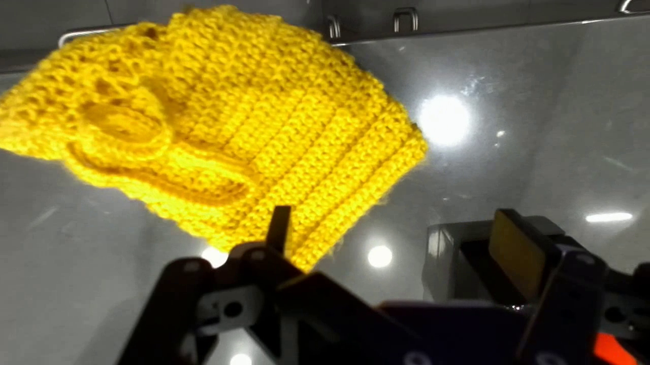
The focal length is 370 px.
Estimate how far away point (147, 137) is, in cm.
22.3
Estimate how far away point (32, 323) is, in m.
0.331
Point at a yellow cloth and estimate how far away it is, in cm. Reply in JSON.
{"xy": [264, 101], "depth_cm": 23.0}
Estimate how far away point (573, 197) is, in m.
0.303
